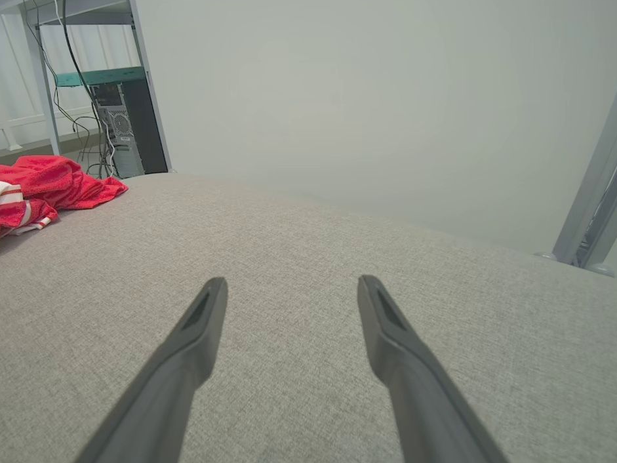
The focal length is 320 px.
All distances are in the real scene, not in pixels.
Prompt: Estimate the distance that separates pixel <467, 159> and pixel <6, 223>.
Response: Roughly 61.4 cm in a straight line.

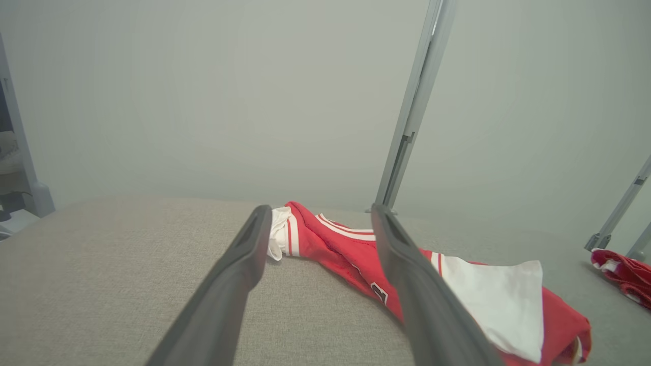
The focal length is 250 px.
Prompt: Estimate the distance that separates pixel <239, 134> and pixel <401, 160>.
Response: Roughly 47.2 cm in a straight line.

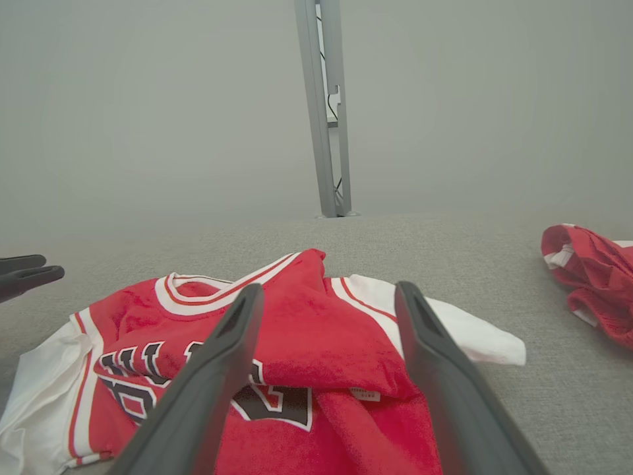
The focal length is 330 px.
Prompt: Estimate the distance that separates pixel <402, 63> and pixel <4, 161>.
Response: Roughly 86.7 cm in a straight line.

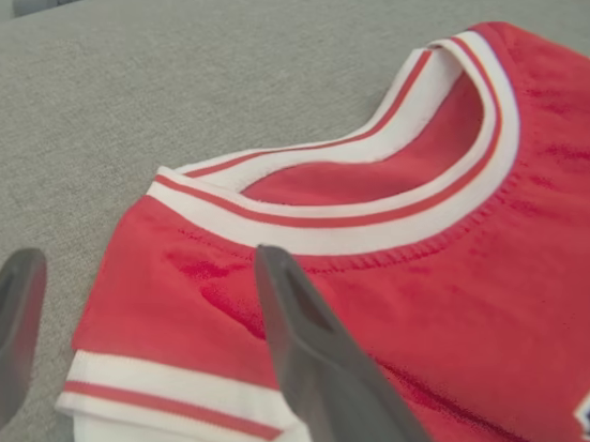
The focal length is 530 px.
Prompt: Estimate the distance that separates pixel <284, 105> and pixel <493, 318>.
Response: Roughly 12.8 cm in a straight line.

